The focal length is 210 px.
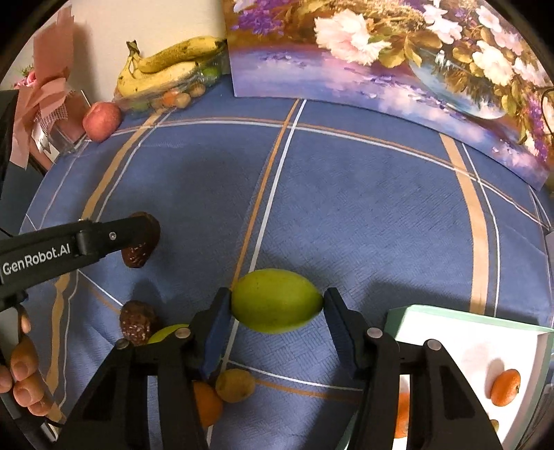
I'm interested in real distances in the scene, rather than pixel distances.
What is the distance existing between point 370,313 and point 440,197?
13.2 cm

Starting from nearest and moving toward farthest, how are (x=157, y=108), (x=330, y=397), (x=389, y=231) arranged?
(x=330, y=397)
(x=389, y=231)
(x=157, y=108)

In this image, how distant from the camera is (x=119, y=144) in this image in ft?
0.802

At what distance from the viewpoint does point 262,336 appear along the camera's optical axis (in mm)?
133

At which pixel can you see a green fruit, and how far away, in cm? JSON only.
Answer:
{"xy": [277, 300], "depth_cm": 10.1}

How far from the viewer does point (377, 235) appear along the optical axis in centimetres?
15.0

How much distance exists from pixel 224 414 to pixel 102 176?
0.319 m

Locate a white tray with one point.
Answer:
(478, 343)

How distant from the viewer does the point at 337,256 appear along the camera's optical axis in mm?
148

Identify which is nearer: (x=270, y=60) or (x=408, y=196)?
(x=408, y=196)

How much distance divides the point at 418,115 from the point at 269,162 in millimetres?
211

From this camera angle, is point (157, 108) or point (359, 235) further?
point (157, 108)

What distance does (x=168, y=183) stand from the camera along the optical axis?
191 millimetres

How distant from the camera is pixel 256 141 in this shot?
201 mm

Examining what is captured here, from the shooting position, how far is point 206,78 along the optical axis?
0.787 feet

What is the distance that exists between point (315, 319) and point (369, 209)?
95 millimetres

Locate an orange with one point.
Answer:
(506,387)

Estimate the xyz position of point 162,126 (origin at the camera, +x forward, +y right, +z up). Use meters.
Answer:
(0.240, -0.160, 0.158)

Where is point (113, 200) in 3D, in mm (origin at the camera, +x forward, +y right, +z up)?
(194, -191, 44)

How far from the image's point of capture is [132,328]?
114 millimetres
